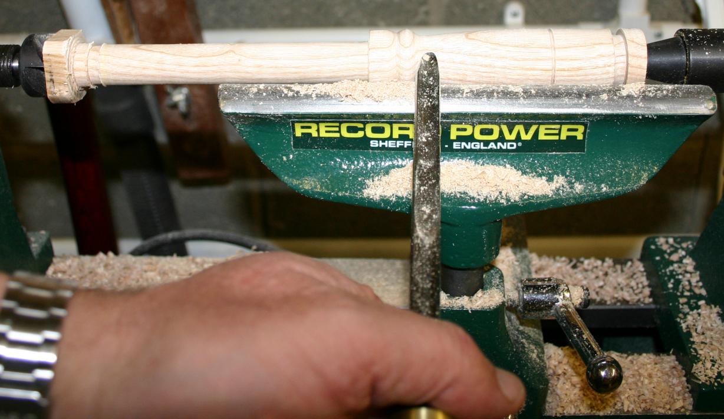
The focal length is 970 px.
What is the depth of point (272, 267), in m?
0.50
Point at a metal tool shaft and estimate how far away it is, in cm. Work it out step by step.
Position in the image: (425, 194)
Opposite edges: (423, 313), (429, 53)
Apparent span = sqrt((429 - 423)^2 + (313 - 53)^2) = 260 px
Physical span: about 14.6 cm
Depth = focal length * physical span / apparent span = 970 * 14.6 / 260 = 54.5 cm
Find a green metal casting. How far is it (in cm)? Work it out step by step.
Position in the image: (466, 218)
Opposite edges: (252, 146), (715, 106)
Apparent span = sqrt((715 - 252)^2 + (146 - 106)^2) = 465 px
Physical span: about 28.0 cm
Depth = focal length * physical span / apparent span = 970 * 28.0 / 465 = 58.4 cm
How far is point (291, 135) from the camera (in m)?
0.59
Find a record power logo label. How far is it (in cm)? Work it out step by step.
Position in the image: (448, 137)
Opposite edges: (292, 135), (583, 137)
Apparent span = sqrt((583 - 292)^2 + (137 - 135)^2) = 291 px
Physical span: about 17.5 cm
Depth = focal length * physical span / apparent span = 970 * 17.5 / 291 = 58.3 cm
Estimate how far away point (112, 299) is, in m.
0.49
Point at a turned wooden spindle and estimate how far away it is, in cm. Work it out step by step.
Position in the image: (355, 59)
Opposite edges: (47, 68), (642, 55)
Apparent span = sqrt((642 - 47)^2 + (68 - 55)^2) = 595 px
Physical span: about 36.2 cm
Depth = focal length * physical span / apparent span = 970 * 36.2 / 595 = 59.0 cm
